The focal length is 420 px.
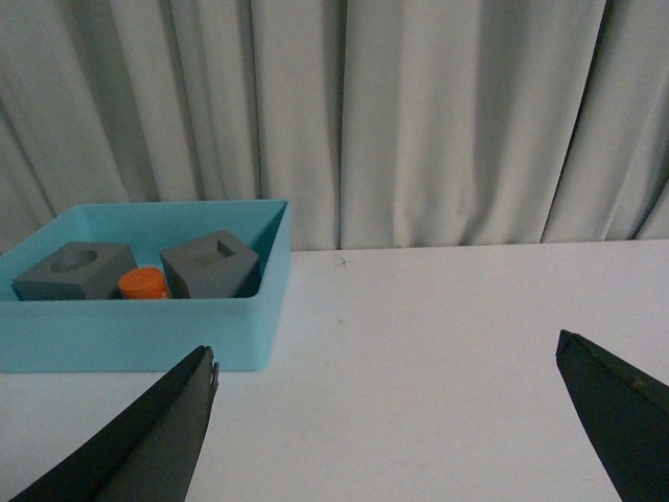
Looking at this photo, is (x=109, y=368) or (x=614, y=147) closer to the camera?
(x=109, y=368)

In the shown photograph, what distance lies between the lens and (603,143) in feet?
1.919

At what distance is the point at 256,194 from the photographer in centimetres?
61.9

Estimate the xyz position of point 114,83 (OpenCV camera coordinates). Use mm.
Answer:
(-292, -228, 545)

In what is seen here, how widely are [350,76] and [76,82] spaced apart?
34.9cm

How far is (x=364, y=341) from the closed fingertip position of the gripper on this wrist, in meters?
0.403

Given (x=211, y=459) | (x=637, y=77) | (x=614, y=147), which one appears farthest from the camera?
(x=614, y=147)

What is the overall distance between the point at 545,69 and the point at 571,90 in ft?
0.161

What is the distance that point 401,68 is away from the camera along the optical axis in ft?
1.655

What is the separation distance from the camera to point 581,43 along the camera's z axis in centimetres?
51.3

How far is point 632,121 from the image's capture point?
566mm

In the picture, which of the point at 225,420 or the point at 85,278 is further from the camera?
the point at 85,278

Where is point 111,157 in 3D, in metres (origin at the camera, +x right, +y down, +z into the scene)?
(-0.318, -0.140, 0.588)

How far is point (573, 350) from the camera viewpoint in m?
0.095

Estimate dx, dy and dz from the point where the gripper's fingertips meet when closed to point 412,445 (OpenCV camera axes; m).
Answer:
(0.062, 0.149, 0.276)

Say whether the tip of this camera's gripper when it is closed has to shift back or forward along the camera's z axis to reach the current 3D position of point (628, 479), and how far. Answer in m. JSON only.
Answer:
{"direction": "back", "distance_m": 0.020}

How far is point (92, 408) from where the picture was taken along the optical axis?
0.419 m

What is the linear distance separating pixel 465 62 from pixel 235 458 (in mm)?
526

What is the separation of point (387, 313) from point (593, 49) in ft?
1.425

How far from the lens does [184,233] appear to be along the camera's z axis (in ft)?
2.023

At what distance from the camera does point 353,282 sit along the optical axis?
59.4cm

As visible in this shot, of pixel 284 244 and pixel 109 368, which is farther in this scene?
pixel 284 244

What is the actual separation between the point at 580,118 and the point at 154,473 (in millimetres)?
670

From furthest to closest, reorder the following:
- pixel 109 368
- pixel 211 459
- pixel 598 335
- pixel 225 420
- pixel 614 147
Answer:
pixel 614 147 > pixel 598 335 > pixel 109 368 > pixel 225 420 > pixel 211 459

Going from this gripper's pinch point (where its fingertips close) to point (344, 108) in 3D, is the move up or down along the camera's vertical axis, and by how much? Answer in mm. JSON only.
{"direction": "up", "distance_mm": 216}

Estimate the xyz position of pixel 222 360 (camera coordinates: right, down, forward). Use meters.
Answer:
(-0.121, 0.112, 0.445)

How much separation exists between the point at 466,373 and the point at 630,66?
44.6cm
